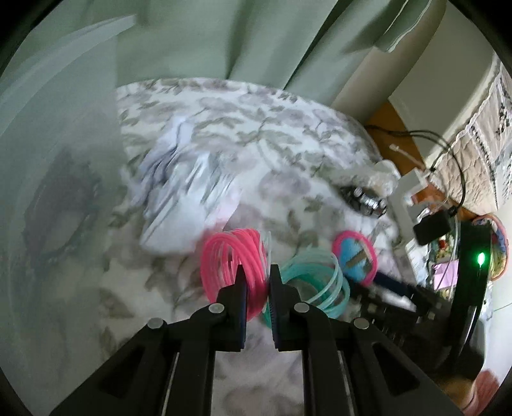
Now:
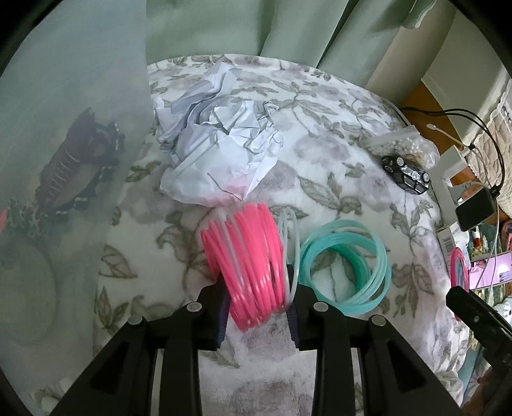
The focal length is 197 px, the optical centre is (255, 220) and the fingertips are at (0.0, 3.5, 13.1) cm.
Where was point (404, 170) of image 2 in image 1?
[361, 199]
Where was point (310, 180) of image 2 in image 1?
[271, 220]
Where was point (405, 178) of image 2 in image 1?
[361, 207]
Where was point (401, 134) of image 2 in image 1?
[359, 169]
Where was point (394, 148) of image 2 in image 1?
[352, 181]
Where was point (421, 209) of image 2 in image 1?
[378, 231]
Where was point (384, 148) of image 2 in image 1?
[342, 180]
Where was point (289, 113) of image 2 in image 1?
[254, 148]
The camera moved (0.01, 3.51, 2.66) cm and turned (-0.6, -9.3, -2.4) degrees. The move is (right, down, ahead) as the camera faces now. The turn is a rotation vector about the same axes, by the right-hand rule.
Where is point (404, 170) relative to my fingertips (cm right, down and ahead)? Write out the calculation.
Match in image 1: (361, 199)
Lens distortion: too large to triangulate
Depth: about 17.1 cm
Right of the camera: about 17.1 cm
Down from the camera: about -5.7 cm
From the fingertips = (right, down, depth) - fingertips = (17.1, -5.7, 17.1) - (0.0, 3.5, 13.1) = (17.1, -9.2, 4.0) cm
Between the fingers? no
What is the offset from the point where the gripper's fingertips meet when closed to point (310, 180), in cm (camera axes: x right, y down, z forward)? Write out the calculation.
Match in image 1: (271, 220)
Lens distortion: small
Corrected for the turn = (271, 220) rotated by (0.6, 9.3, 2.4) degrees = (304, 219)
Disparity in y = 219 - 180 = 39 px
Pixels from centre = 219 - 220 = -1 px
Depth = (focal length * move down - pixels from centre * move ahead) / disparity = (197 * 3.51 - (-1) * 2.66) / 39 = (691.47 - (-2.66)) / 39 = 694.13 / 39 = 17.8 cm
Right of the camera: about 5.2 cm
Down from the camera: about -3.7 cm
From the fingertips = (right, down, depth) - fingertips = (5.2, -3.7, 17.8) - (0.0, 3.5, 13.1) = (5.2, -7.2, 4.7) cm
Between the fingers? no
